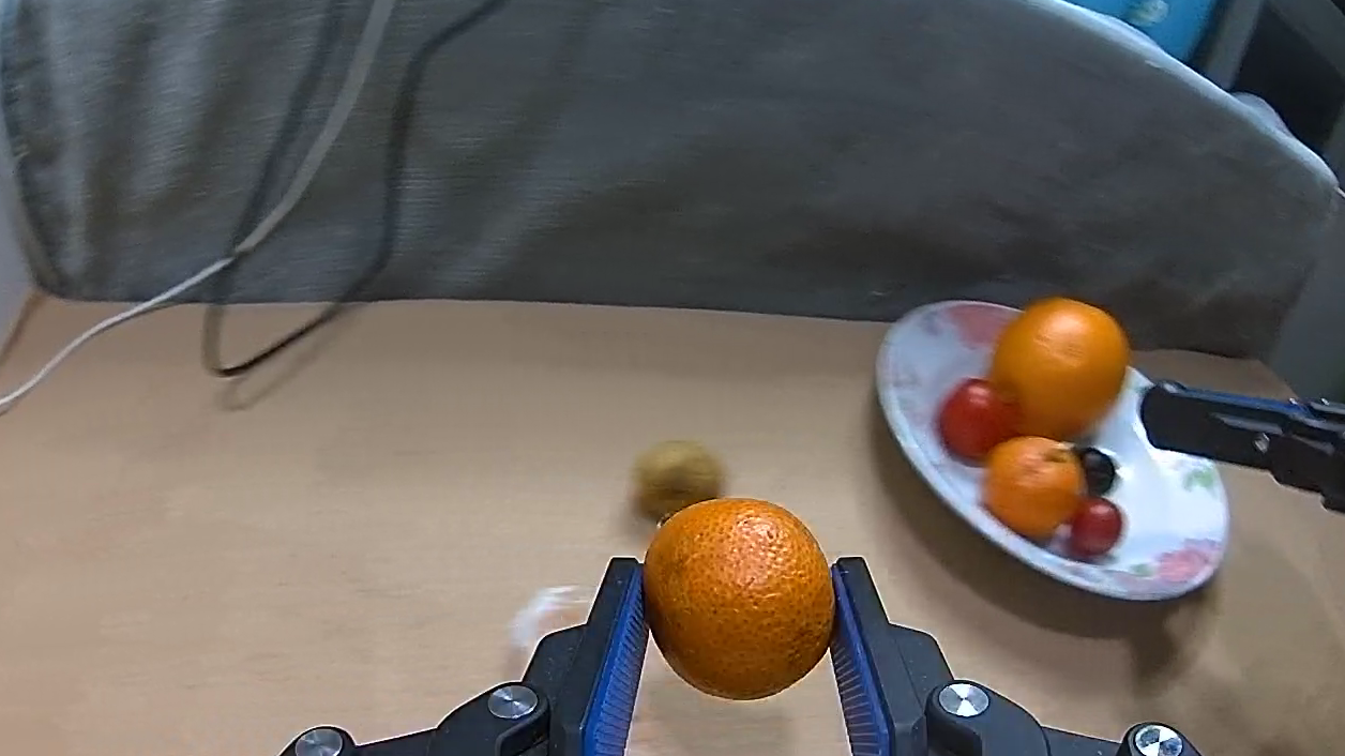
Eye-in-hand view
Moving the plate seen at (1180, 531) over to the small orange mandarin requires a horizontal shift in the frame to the left.
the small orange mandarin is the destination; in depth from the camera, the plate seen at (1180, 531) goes closer
